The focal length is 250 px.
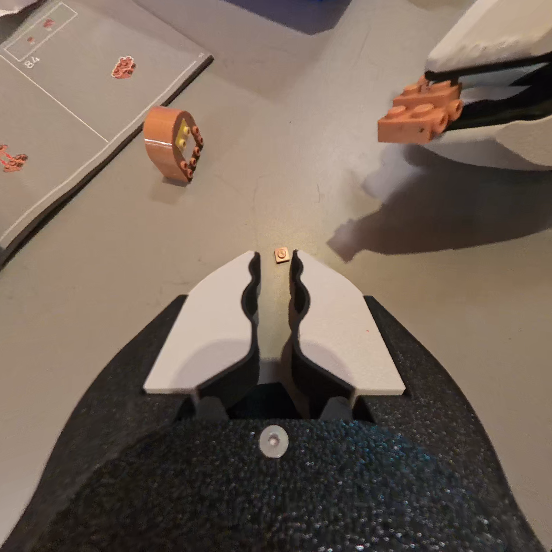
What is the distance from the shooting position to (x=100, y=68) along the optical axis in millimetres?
171

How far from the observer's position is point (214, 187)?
0.156 m

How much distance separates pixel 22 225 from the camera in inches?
5.73

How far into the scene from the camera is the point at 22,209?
0.148 metres

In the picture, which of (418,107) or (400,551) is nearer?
(400,551)

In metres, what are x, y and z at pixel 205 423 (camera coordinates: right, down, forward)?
(-0.015, 0.032, 0.053)

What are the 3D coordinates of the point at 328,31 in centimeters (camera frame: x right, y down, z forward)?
(3.8, -17.6, 17.6)

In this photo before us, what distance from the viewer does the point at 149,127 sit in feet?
0.425

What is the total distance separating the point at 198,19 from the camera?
0.591 ft

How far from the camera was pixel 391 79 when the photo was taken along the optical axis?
16.7 cm

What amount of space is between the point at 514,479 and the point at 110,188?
0.277 m

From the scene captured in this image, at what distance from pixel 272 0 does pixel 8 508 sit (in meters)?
0.354

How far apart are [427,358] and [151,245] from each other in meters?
0.149

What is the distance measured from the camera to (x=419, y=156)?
0.513 feet

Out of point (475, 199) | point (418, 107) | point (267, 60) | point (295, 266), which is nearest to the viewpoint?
point (418, 107)

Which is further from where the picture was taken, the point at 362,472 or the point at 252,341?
the point at 252,341

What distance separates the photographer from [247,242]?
0.149m

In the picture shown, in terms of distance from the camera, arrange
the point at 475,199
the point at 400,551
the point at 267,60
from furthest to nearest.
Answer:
the point at 267,60 > the point at 475,199 > the point at 400,551

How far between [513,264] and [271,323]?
0.145 metres

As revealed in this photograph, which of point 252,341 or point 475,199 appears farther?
point 475,199

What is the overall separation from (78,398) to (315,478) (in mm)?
148

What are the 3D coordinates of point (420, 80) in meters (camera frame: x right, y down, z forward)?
(0.045, -0.061, 0.075)

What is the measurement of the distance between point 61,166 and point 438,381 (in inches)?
8.79
